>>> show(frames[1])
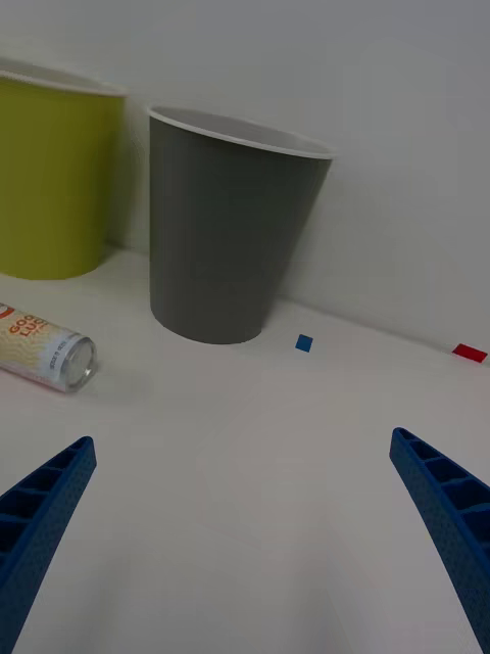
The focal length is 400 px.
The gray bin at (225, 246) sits 0.40 metres from the camera.
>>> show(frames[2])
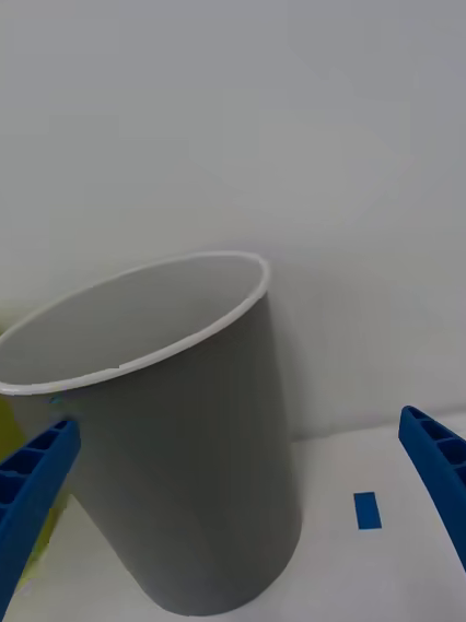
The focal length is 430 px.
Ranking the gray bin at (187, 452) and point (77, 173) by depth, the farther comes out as point (77, 173).
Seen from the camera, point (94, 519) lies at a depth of 0.30 metres.
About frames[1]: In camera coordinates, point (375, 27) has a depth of 0.43 metres.
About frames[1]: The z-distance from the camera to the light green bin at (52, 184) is 0.45 metres.
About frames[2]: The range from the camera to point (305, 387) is 0.45 metres.
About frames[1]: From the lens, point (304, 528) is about 0.30 metres away.
